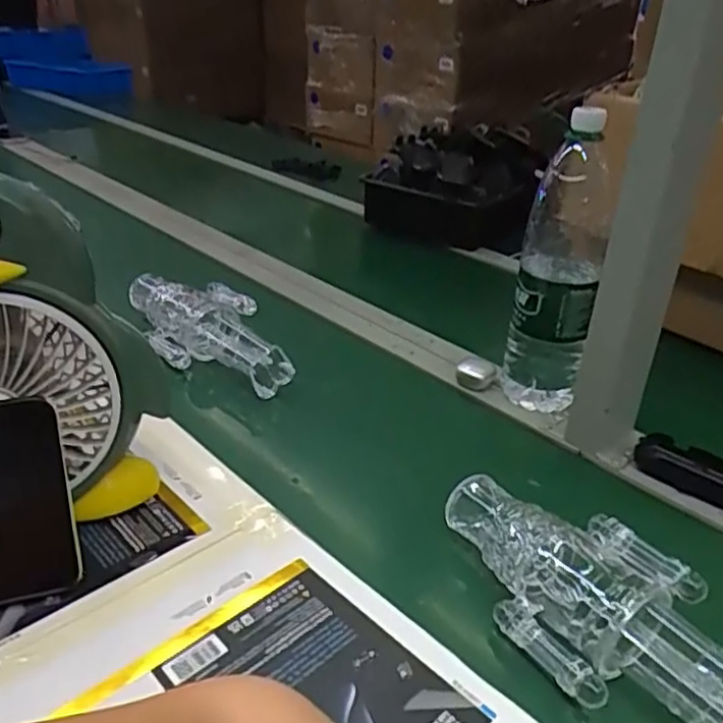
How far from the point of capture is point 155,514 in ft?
2.008

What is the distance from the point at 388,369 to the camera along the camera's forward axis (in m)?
0.969

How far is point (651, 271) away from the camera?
612mm

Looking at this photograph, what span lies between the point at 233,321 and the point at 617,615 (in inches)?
22.09

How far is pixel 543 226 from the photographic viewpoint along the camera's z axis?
70.9 centimetres

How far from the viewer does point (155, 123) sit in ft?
7.407

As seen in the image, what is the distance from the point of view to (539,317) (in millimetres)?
732

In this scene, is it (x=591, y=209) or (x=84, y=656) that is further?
(x=591, y=209)

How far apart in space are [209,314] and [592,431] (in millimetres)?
477

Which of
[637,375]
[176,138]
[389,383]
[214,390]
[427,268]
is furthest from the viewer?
[176,138]

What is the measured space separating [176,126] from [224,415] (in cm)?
155.1

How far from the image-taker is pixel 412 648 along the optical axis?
489 mm

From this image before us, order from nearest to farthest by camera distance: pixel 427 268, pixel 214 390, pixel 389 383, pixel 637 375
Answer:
1. pixel 637 375
2. pixel 214 390
3. pixel 389 383
4. pixel 427 268

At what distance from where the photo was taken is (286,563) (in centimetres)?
55.6

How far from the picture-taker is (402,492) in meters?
1.038

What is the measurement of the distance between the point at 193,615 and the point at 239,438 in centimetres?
35.8

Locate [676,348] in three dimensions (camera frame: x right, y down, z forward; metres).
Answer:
(0.457, -0.018, 0.992)

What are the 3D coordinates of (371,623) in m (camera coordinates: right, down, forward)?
(0.007, 0.195, 0.510)

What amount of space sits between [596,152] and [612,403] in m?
0.247

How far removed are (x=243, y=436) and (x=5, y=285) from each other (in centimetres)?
40.5

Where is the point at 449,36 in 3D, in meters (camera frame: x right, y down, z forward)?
(0.262, -0.968, 2.035)

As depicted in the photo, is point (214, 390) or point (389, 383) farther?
point (389, 383)

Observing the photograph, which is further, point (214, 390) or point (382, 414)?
point (382, 414)
